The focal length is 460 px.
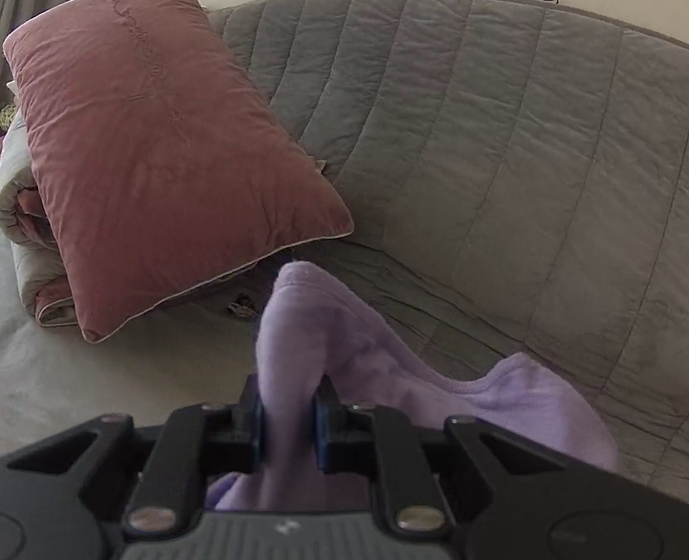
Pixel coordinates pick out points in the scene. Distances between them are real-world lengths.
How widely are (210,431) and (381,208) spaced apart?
27.35 inches

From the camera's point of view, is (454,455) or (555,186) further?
(555,186)

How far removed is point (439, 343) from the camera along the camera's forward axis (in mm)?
719

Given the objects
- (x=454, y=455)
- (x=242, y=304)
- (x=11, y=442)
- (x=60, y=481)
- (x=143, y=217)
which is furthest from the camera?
(x=242, y=304)

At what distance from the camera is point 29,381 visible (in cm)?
49.1

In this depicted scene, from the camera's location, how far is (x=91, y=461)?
0.068 m

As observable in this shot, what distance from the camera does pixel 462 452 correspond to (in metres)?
0.084

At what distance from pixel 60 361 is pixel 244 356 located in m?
0.279

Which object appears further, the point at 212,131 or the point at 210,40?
the point at 210,40

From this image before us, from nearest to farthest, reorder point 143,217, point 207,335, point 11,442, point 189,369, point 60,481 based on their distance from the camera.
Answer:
point 60,481 → point 11,442 → point 143,217 → point 189,369 → point 207,335

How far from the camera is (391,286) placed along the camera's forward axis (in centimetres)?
77.7

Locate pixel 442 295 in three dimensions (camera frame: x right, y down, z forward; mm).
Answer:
(155, 24, 719)

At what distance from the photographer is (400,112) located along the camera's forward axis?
78.7cm

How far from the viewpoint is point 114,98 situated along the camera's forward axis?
535mm

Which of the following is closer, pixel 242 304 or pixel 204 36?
pixel 204 36

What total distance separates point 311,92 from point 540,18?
0.501m

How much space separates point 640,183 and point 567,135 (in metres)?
0.134

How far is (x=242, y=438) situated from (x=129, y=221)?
0.506m

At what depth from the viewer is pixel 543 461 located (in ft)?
0.261

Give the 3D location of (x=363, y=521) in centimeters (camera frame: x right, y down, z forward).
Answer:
(0.4, 3.6, 6.3)

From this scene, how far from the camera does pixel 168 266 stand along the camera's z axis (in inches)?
21.88

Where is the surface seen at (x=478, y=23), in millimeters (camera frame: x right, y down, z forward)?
(247, -444, 691)
